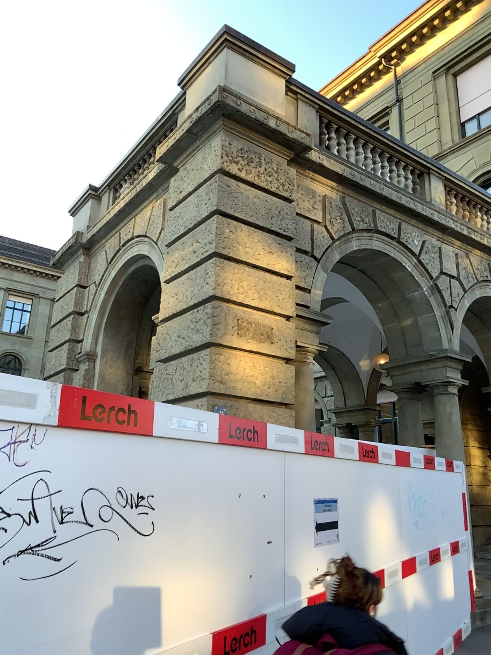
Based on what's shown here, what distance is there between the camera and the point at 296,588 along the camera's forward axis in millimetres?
3268

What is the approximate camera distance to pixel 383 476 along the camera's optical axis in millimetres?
4812

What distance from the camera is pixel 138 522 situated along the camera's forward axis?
86.5 inches

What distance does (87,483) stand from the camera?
2.03 meters

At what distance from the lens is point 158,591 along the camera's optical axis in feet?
7.40

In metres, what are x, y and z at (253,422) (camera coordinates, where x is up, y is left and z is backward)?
(-0.58, -0.05, -3.11)

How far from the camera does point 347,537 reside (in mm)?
4137

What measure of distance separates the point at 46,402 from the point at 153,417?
0.59 m

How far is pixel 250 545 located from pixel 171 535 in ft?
2.31

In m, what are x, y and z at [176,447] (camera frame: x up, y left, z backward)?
(-0.58, 0.31, -2.49)

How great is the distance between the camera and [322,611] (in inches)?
73.5

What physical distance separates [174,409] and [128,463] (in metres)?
0.35

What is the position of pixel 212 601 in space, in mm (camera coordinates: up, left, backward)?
(-1325, 152, -2574)

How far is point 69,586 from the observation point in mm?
1884

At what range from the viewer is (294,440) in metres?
3.47
